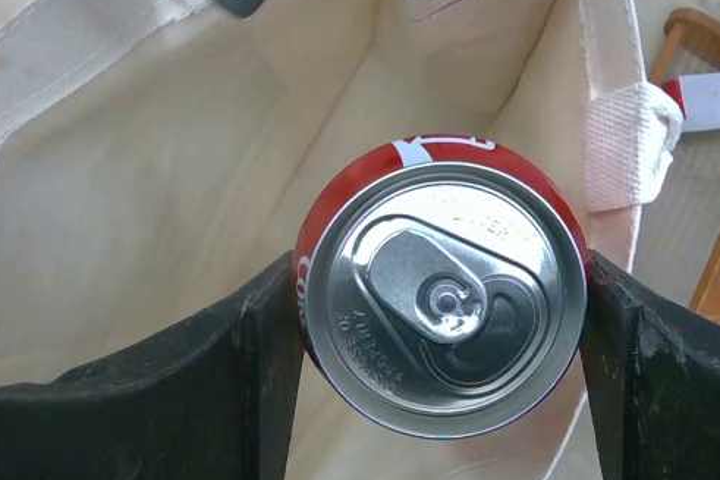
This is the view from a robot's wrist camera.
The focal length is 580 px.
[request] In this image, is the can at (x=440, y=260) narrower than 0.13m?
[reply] Yes
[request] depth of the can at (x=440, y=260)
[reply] Roughly 10.9cm from the viewpoint.
